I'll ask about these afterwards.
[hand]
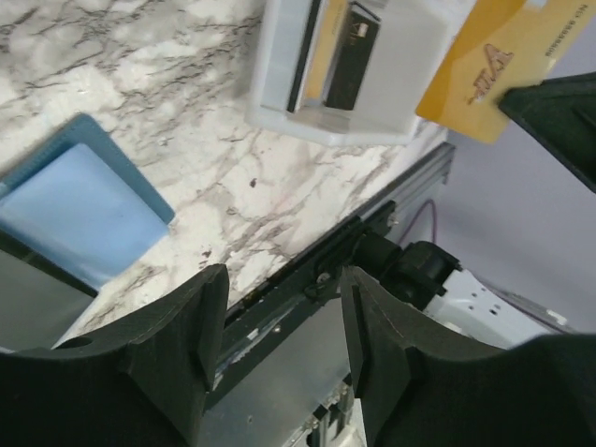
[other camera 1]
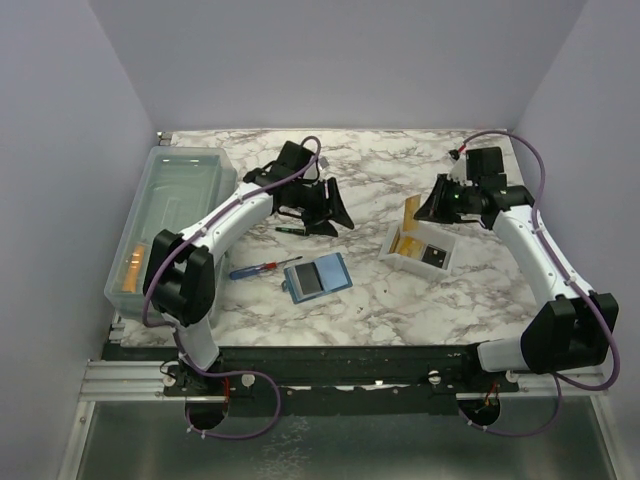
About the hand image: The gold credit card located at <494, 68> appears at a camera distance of 0.201 m.
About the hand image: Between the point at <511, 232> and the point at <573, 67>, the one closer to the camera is the point at <573, 67>.
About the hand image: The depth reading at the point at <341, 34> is 0.330 m.
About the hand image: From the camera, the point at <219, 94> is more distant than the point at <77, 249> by 0.043 m.
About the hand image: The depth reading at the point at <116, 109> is 0.225 m.
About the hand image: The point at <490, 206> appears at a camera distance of 0.722 m.
